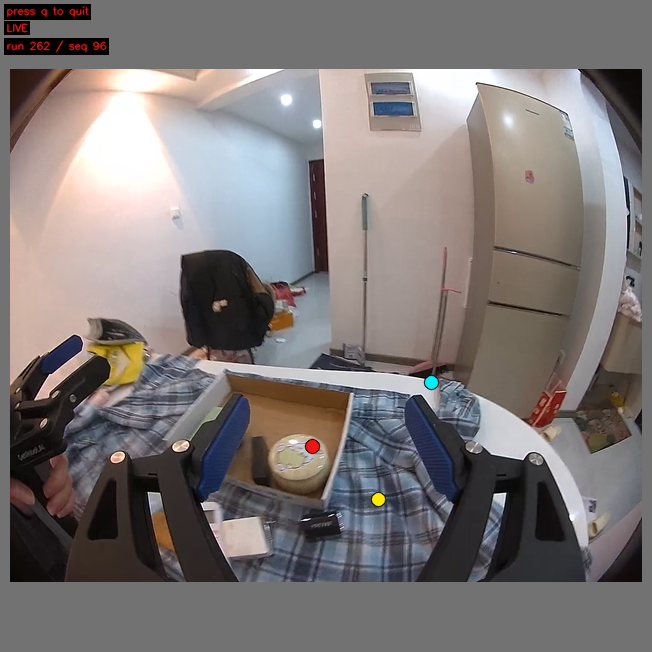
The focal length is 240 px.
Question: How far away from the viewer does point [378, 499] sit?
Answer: 23.6cm

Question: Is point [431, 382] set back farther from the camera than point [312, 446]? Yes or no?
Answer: yes

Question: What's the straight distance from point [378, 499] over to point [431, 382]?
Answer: 28.3cm

